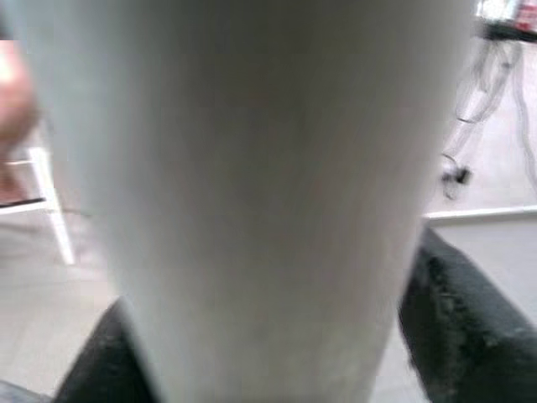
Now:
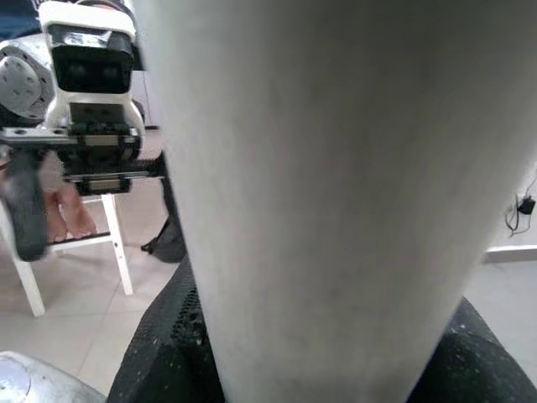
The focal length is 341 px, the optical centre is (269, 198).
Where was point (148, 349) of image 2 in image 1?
on the gripper
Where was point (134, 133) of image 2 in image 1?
moved
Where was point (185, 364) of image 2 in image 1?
on the gripper
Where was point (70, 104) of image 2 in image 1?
out of view
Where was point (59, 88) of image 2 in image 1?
out of view
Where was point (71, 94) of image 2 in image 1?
out of view
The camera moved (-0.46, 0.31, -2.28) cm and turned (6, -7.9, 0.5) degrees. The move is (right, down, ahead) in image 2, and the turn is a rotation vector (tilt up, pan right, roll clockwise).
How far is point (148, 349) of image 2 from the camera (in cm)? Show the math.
In image 1: it moves with the camera, so can't triangulate
Depth by eye ≈ 6.0 cm
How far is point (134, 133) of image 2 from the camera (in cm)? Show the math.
In image 1: it moved, so can't triangulate
Depth by eye ≈ 23.2 cm
